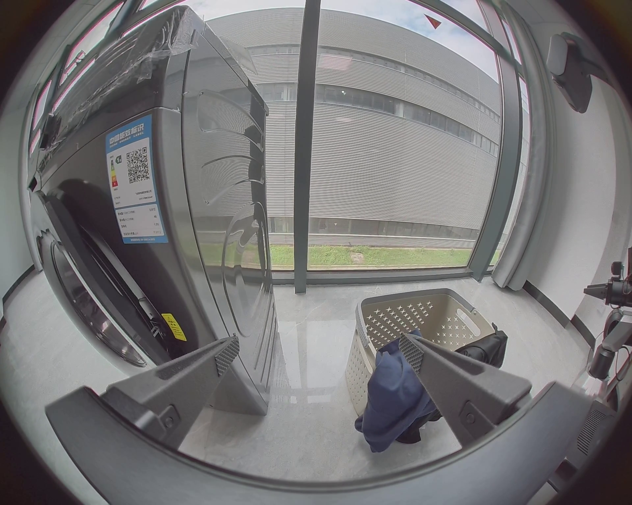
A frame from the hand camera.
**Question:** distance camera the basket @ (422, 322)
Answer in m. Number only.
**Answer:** 0.540

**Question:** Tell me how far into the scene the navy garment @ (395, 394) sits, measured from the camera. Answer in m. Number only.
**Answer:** 0.215

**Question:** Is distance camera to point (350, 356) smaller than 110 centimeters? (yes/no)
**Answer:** yes

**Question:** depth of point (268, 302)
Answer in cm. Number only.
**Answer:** 53.1

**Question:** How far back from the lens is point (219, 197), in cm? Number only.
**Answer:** 20.0

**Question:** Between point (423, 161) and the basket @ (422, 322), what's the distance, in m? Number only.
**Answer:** 0.878

